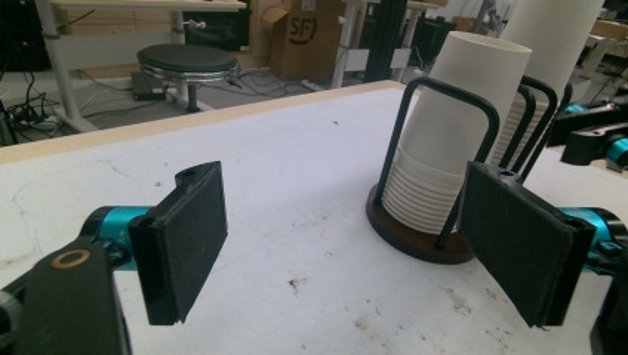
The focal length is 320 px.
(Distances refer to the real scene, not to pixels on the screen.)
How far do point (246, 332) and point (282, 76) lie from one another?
2.630 m

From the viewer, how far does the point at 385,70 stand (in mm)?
1437

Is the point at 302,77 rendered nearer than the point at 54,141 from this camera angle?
No

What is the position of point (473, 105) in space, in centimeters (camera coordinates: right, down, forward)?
(10.5, -4.7, 21.2)

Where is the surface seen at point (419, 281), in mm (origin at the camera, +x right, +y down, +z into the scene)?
(77, 77, 235)

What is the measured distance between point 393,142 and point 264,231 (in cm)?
12.4

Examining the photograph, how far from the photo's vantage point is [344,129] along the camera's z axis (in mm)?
444

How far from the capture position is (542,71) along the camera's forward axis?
25.6cm

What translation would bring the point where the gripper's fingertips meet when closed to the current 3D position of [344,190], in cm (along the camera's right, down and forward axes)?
(2.0, 0.5, 20.7)

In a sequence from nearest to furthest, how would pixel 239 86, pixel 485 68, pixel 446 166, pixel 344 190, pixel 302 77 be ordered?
1. pixel 485 68
2. pixel 446 166
3. pixel 344 190
4. pixel 239 86
5. pixel 302 77

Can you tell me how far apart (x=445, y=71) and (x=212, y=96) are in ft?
6.915

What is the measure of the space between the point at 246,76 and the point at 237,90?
1.240 feet

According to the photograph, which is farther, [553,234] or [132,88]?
[132,88]

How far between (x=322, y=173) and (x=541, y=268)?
27.5 cm

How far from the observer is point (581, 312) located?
0.233 meters

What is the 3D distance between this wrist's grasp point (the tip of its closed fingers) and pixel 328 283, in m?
0.127

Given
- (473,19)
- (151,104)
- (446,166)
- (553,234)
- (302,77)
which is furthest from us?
(473,19)

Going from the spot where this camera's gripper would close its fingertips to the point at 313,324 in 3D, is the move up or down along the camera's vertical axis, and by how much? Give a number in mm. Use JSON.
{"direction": "down", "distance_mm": 82}

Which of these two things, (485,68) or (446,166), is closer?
(485,68)

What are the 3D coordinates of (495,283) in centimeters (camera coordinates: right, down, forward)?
(13.9, 8.2, 24.5)

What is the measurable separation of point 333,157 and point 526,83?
19.6 centimetres

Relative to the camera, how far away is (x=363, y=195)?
0.317 meters

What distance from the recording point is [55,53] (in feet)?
4.437

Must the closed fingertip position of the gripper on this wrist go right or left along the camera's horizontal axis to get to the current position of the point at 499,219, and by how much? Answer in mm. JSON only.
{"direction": "right", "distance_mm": 40}

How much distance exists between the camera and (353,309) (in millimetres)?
207

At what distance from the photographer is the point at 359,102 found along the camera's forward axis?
546 millimetres

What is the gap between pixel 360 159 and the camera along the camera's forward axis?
1.249 feet
